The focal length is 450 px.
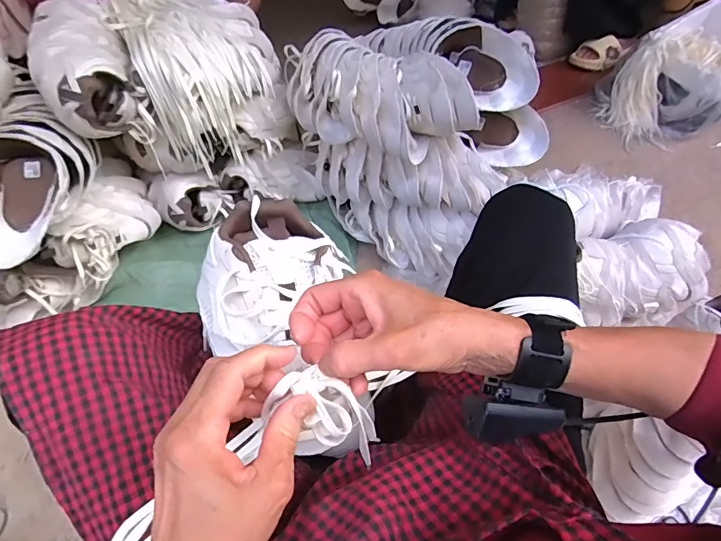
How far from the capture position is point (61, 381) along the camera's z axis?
0.382 metres

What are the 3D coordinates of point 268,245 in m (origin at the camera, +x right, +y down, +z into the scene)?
(-0.082, -0.021, 0.421)

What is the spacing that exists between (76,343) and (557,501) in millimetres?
394

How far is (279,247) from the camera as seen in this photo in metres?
0.423

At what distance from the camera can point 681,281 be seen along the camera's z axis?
0.790 meters

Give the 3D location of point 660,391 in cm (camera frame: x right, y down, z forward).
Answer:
(20.1, 8.1, 28.0)

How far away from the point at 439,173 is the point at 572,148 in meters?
0.563

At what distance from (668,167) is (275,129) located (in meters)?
0.952

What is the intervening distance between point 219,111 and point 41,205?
1.095 feet

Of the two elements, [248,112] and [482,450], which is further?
[248,112]

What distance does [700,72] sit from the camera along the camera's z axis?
3.416ft

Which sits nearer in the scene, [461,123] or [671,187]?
[461,123]

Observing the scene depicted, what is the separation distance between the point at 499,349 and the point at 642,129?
117.2 centimetres

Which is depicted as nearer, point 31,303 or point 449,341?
point 449,341

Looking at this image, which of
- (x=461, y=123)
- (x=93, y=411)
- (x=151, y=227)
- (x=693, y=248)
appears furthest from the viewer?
(x=151, y=227)

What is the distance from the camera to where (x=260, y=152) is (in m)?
0.977

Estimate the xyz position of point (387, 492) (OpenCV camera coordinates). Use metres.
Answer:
(0.020, 0.155, 0.302)

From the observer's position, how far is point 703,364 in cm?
27.7

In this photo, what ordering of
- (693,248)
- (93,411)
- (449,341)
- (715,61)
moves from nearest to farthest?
1. (449,341)
2. (93,411)
3. (693,248)
4. (715,61)

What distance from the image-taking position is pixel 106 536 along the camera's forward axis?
0.357 m

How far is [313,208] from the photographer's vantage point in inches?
42.33

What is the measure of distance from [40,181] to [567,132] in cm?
116.9

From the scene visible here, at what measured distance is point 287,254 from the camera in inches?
16.76
